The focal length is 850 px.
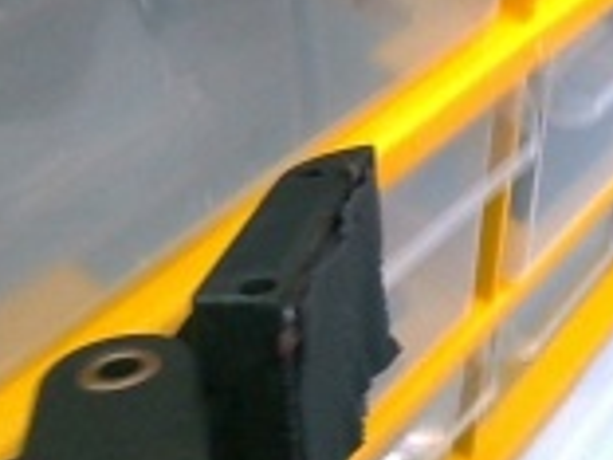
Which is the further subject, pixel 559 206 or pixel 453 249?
pixel 559 206

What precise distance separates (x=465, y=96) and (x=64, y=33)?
0.258 ft

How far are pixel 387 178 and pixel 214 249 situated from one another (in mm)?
33

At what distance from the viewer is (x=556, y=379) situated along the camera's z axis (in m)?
0.322

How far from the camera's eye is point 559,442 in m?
0.329

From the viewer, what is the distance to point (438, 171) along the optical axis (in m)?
0.159

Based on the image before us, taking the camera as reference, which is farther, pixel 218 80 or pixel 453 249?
pixel 453 249

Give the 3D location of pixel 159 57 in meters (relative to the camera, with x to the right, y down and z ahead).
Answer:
(-0.017, -0.021, 0.108)

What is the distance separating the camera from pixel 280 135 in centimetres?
13.2

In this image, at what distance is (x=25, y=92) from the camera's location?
0.098 m

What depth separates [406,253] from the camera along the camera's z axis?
0.519 ft

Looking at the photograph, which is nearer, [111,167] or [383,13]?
[111,167]

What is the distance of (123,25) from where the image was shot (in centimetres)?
10.1

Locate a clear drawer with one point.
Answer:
(72, 49)

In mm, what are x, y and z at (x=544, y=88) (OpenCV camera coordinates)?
(49, -30, 172)

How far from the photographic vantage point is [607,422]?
1.088ft

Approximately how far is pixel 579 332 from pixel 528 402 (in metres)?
0.039
